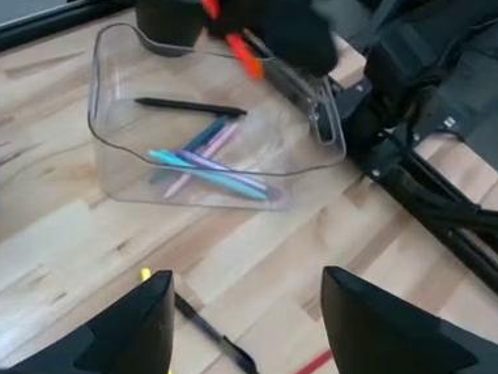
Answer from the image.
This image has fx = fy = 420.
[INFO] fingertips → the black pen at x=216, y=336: 0.32 m
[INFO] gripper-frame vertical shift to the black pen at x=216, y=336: down 0.20 m
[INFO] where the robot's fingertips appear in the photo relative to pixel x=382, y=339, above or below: above
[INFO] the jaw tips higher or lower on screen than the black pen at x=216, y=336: higher
